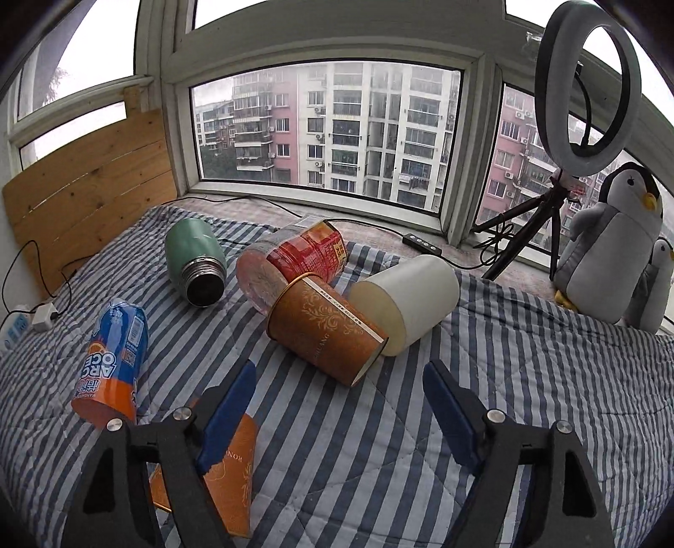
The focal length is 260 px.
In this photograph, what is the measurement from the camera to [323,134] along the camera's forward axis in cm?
45.0

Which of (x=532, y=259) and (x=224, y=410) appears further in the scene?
(x=532, y=259)

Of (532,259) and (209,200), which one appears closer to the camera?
(532,259)

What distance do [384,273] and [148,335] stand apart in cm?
26.8

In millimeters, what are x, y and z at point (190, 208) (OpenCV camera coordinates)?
(-355, -199, 531)

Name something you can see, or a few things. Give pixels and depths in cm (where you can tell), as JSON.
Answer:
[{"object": "ring light", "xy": [588, 89]}, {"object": "striped quilt", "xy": [527, 358], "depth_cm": 22.9}, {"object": "plush penguin", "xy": [611, 245]}]

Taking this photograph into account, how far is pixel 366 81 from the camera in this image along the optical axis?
350mm

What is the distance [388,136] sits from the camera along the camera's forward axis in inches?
16.08

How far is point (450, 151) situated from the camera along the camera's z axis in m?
0.376

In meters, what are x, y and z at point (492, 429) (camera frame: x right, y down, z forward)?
(0.048, 0.042, 0.061)

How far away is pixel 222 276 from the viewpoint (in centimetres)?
27.1

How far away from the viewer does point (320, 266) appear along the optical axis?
0.804 feet

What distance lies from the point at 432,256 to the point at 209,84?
0.652 m

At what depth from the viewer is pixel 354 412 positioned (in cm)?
19.4

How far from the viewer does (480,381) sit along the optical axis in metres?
0.213

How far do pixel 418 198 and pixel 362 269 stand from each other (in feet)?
0.763

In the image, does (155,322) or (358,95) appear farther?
(358,95)

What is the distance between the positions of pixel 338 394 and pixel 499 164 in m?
0.440
